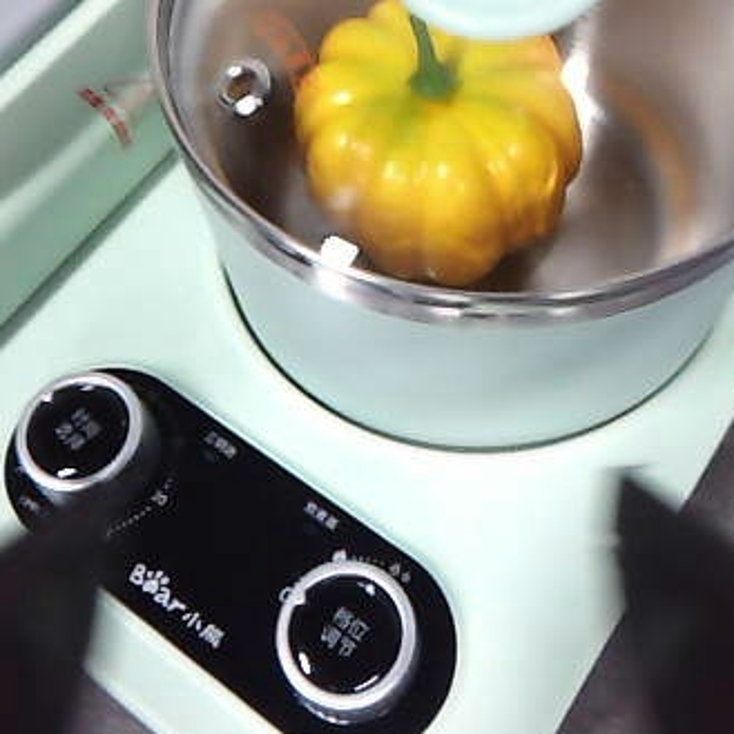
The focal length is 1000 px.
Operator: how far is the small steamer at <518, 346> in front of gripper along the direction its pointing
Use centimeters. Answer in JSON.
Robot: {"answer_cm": 8.5}
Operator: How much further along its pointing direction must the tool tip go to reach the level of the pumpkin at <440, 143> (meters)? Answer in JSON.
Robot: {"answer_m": 0.154}
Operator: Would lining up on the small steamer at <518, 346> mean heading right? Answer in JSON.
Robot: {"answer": true}
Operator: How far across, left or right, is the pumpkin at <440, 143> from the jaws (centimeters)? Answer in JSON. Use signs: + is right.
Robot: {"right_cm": 2.1}
